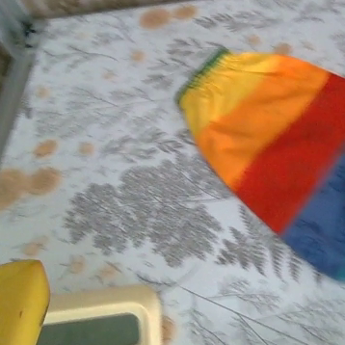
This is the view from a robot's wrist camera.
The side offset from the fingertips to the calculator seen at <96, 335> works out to 9.5 cm to the left.
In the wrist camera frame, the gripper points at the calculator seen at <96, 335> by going down.
